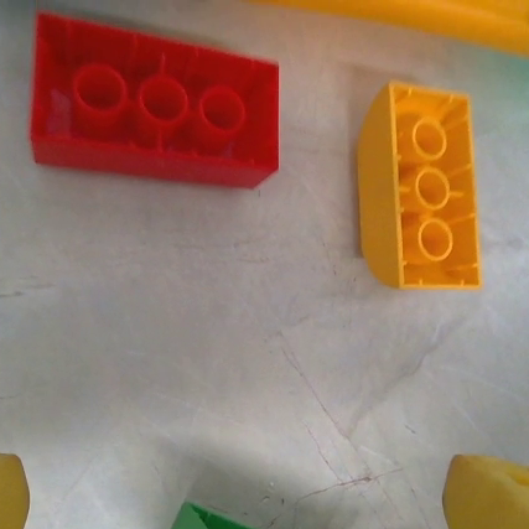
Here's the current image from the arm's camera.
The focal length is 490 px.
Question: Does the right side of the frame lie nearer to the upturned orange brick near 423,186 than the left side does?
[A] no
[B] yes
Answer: [B] yes

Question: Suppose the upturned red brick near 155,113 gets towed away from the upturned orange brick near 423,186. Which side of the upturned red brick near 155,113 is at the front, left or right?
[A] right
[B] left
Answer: [B] left

